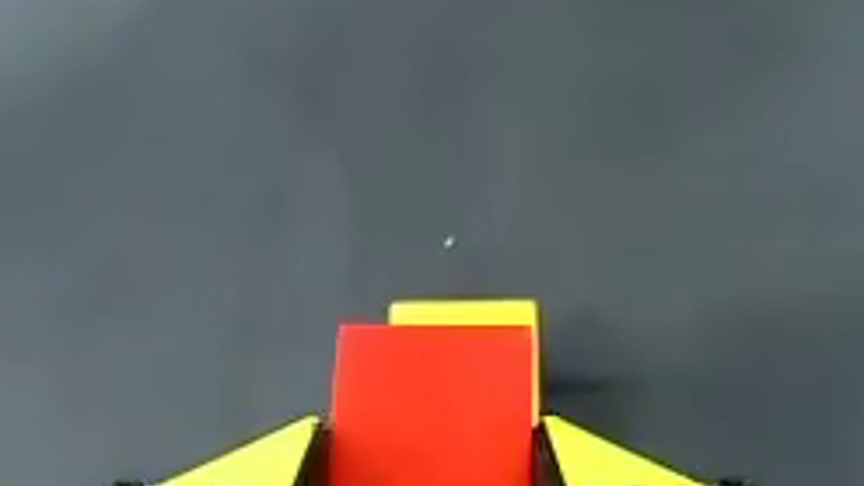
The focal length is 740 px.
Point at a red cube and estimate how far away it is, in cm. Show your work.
Location: (438, 414)
Endpoints: (334, 419), (536, 419)
Size in pixels = 536 - 334 = 202 px
True size ≈ 3.2 cm
Distance = focal length * true size / size in pixels = 740 * 3.2 / 202 = 11.7 cm
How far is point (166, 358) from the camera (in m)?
0.239
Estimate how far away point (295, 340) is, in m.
0.238
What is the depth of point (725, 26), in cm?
28.5
